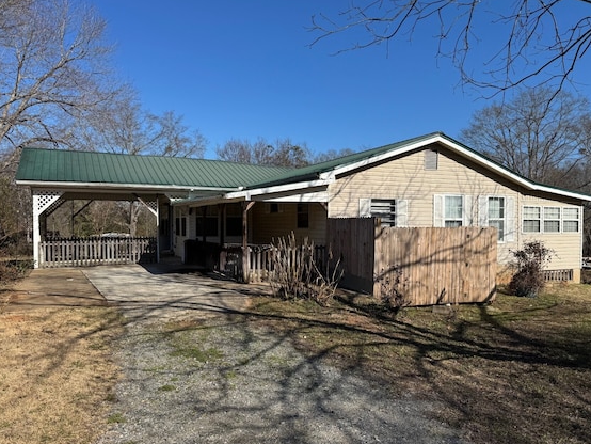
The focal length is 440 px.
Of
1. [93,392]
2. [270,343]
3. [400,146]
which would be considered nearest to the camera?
[93,392]

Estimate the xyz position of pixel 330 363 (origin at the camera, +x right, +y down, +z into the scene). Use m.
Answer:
(0.44, 1.78, 5.54)

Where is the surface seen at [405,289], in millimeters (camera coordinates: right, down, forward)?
(2355, 1446, 9406)

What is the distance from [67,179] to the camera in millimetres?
14628

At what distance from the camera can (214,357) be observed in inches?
220

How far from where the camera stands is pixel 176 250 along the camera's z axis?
19576mm

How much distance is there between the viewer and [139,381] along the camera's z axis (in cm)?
470

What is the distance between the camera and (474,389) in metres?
4.86

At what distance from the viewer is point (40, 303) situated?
847cm

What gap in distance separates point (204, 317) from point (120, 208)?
102ft

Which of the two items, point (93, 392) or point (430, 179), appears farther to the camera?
point (430, 179)

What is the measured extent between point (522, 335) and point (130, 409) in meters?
6.63

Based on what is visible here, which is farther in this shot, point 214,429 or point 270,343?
point 270,343

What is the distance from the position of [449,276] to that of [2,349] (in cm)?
833

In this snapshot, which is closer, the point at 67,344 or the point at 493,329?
the point at 67,344

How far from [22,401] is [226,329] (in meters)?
3.25

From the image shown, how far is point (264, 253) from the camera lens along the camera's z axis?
1153 centimetres

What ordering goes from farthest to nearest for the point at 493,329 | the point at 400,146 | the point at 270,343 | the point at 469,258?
the point at 400,146 > the point at 469,258 > the point at 493,329 > the point at 270,343

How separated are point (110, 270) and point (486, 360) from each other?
12022 mm

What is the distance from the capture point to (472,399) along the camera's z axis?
14.9 feet

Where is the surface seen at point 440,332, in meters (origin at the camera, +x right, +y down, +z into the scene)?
(2.50, 1.91, 7.60)

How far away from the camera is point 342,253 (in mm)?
10941

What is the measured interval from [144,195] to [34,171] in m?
3.68
